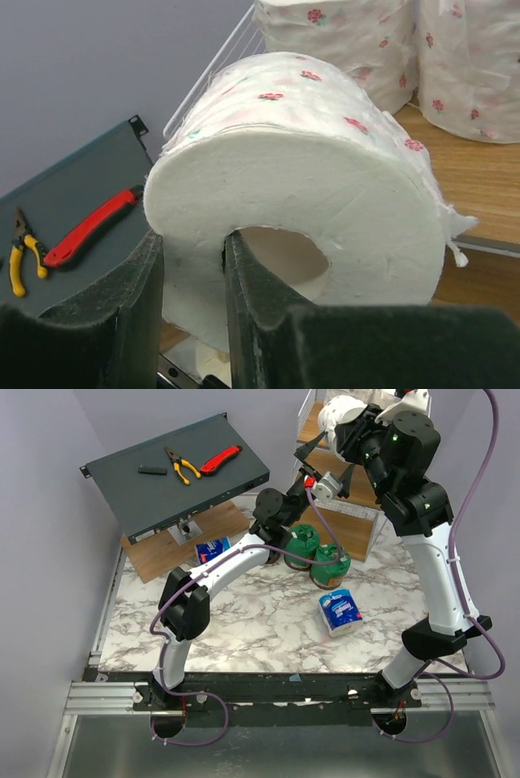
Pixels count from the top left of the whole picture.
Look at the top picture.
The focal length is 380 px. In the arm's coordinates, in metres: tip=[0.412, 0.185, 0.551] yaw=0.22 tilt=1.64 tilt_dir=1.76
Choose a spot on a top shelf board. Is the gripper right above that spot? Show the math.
Top shelf board: pixel (481, 177)
Going straight down, the gripper lands at: (196, 239)
Offset right in the image ≈ 0.148 m
Offset up in the image ≈ 0.085 m
Image right, in the arm's axes = (cos(yaw), sin(yaw)) = (cos(0.22), sin(0.22)) = (0.976, 0.218)
Image up, in the arm's axes = (-sin(yaw), cos(yaw)) = (-0.218, 0.976)
Move = offset right * image right + offset up * image up = 0.148 * (0.976, 0.218) + 0.085 * (-0.218, 0.976) = (0.126, 0.115) m
New position = tip + move = (0.412, 0.185) + (0.126, 0.115) = (0.538, 0.300) m
Length of the move = sqrt(0.126^2 + 0.115^2) = 0.171 m
Lined up (within 0.02 m)? 0.171 >= 0.02, so no
